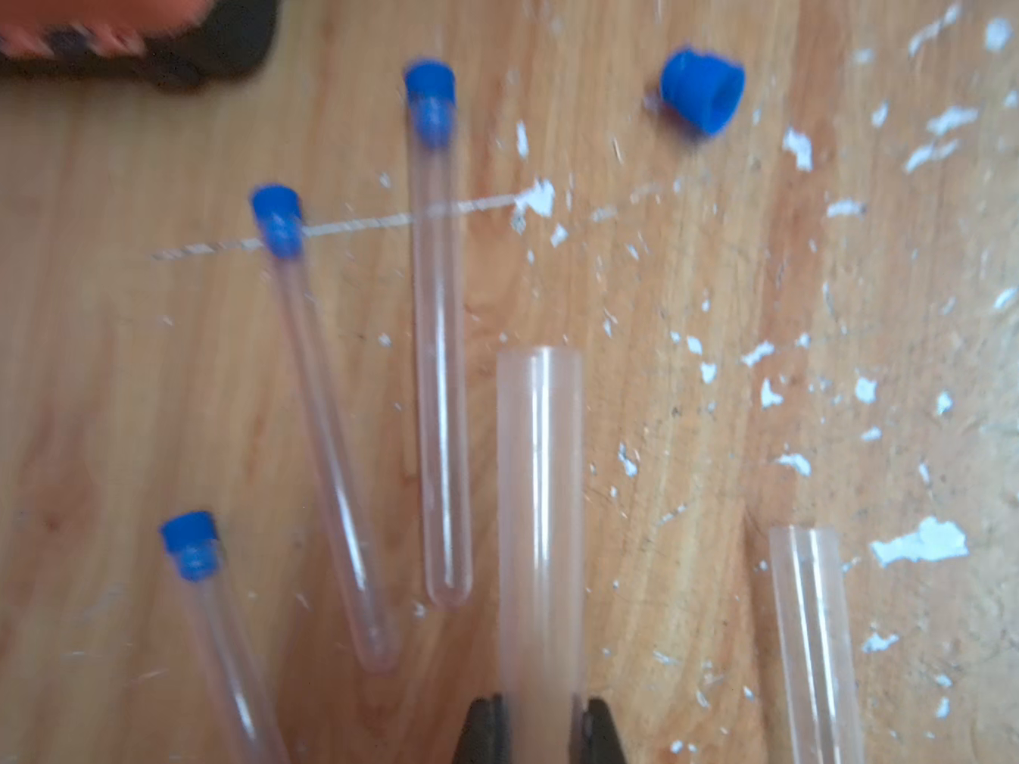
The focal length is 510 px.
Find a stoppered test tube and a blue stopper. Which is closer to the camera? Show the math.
Stoppered test tube: at (431, 77), depth ≈ 16.8 cm
Blue stopper: at (703, 83), depth ≈ 13.6 cm
Comparison: 13.6 < 16.8
Closer to the camera: blue stopper
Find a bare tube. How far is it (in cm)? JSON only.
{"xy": [814, 635], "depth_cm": 12.6}
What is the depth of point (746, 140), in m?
0.144
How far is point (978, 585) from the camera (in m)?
0.119
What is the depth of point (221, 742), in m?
0.185
